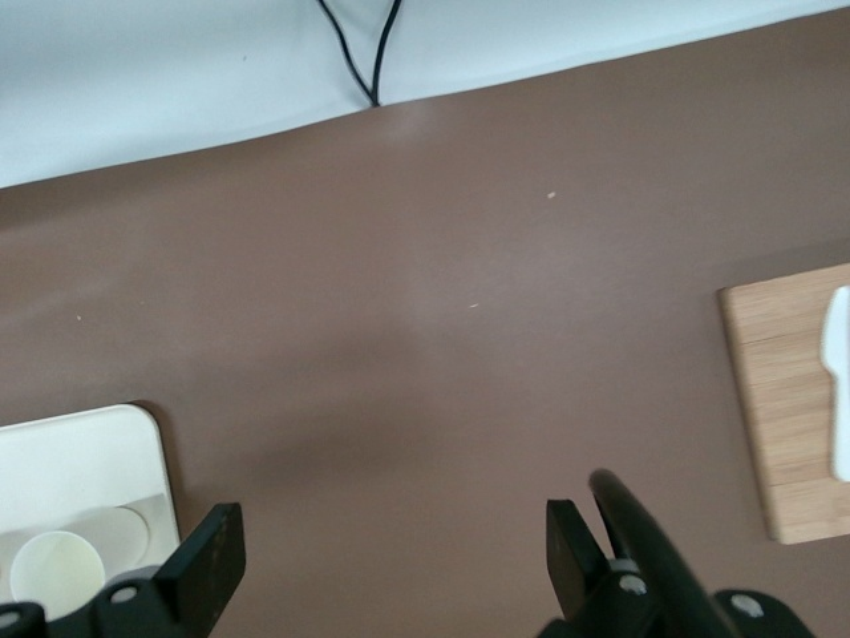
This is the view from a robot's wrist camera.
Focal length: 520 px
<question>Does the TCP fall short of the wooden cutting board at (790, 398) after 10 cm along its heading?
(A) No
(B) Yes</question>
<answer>B</answer>
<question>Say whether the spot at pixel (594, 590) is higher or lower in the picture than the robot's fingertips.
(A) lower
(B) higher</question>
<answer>A</answer>
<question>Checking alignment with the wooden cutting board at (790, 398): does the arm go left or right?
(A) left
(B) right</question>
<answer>B</answer>
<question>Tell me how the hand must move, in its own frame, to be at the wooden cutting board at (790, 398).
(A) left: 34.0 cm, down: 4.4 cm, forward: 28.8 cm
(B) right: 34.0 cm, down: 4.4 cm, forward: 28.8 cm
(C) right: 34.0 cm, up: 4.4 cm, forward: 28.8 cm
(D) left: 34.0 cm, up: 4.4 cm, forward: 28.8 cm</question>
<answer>B</answer>
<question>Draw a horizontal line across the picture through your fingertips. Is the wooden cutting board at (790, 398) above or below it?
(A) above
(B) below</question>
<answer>A</answer>
